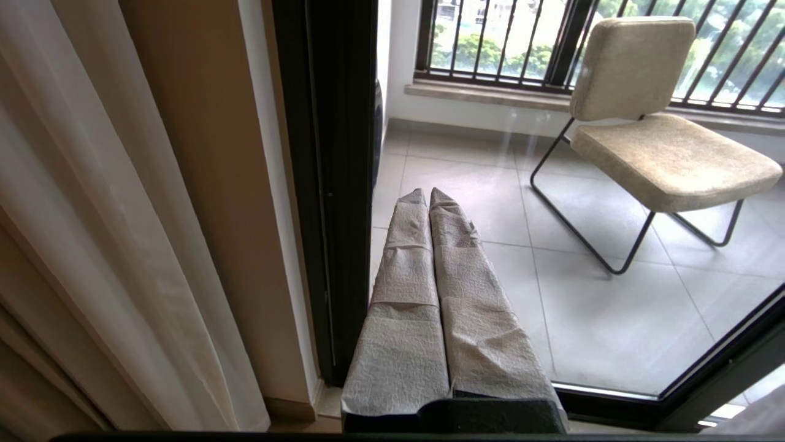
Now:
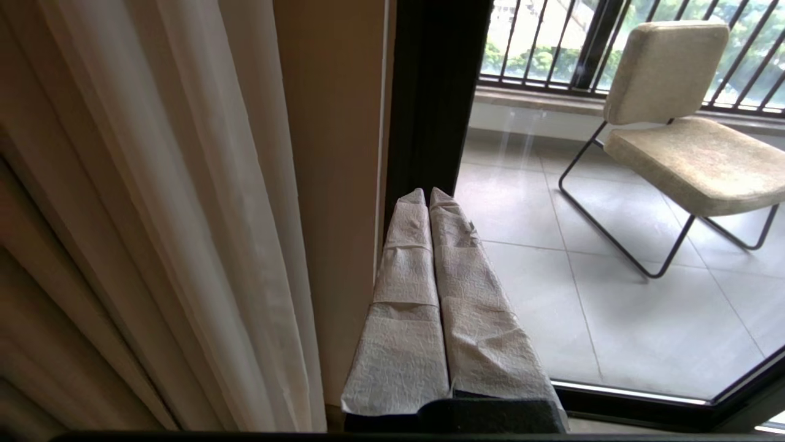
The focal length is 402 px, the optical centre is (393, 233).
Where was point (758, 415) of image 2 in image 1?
[702, 410]
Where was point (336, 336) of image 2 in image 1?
[264, 328]
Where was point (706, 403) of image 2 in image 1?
[654, 398]
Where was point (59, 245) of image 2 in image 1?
out of view
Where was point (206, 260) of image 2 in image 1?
[76, 248]
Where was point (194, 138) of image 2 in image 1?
[41, 126]
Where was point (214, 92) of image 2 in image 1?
[51, 79]
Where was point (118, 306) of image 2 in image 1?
[2, 295]
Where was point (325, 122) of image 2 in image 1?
[207, 112]
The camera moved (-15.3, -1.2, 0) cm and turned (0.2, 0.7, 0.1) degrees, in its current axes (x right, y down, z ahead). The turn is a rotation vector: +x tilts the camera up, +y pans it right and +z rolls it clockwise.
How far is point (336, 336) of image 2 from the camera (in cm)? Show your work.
In image 1: (264, 328)
Lens distortion: small
Without the rotation = (264, 328) rotated by (-0.2, -0.7, -0.1) degrees = (259, 330)
Parallax in x = 259 - 336 = -77 px
Pixels from centre = 259 - 393 = -134 px
Depth = (focal length * move right - pixels from centre * move ahead) / parallax = (402 * (-15.3) - (-134) * 0) / (-77) = (-6150.6 - 0) / (-77) = -6150.6 / (-77) = 79.9 cm
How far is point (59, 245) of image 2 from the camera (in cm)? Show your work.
In image 1: out of view, so can't triangulate
Depth ~ 44.3 cm
